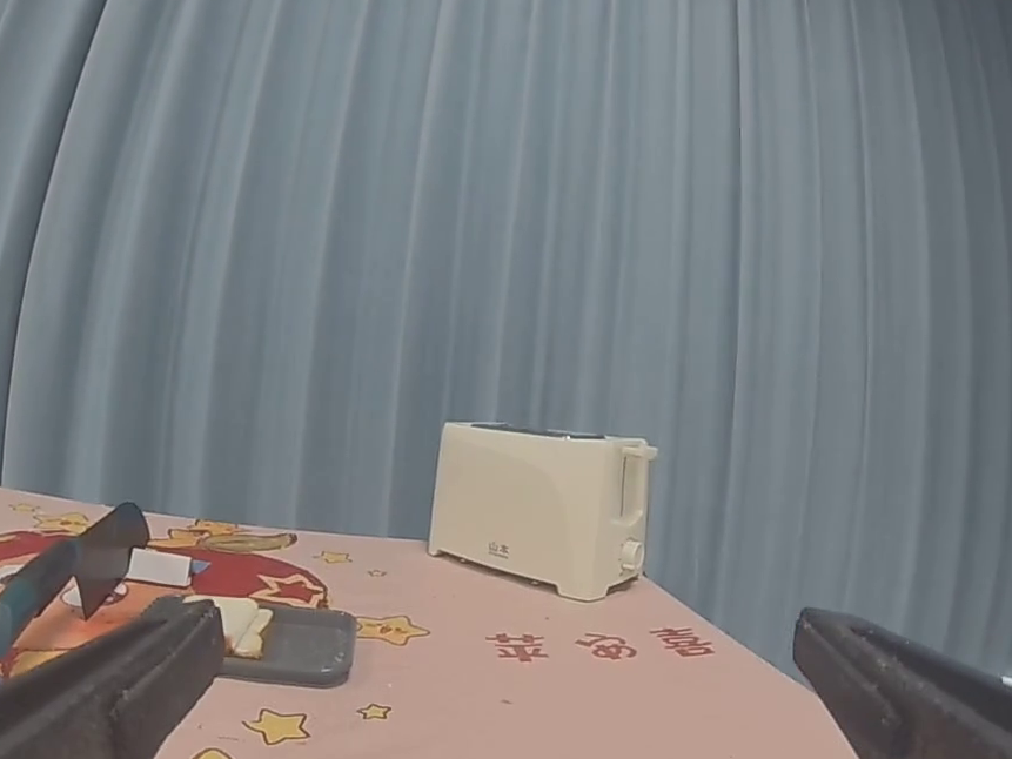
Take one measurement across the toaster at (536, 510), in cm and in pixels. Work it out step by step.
Real span ≈ 24.0 cm
Endpoints: (434, 499), (646, 523)
Apparent span = √((646 − 434)² + (523 − 499)²) = 213 px
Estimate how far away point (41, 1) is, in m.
1.138
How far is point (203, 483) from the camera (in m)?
1.140
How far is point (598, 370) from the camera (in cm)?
135.2
